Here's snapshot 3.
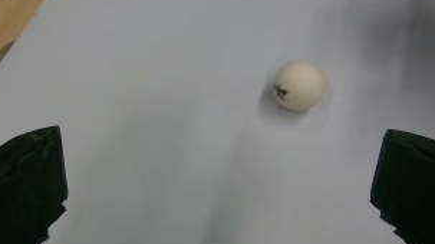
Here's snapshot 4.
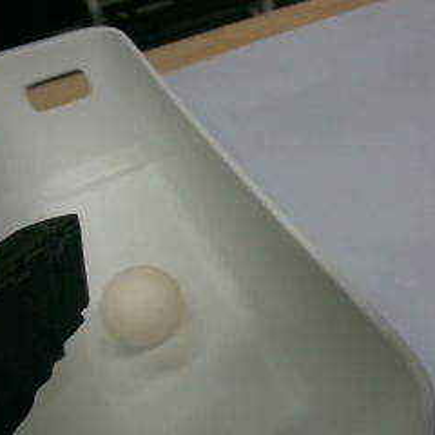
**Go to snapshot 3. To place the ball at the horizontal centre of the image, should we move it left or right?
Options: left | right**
left

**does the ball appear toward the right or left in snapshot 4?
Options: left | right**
left

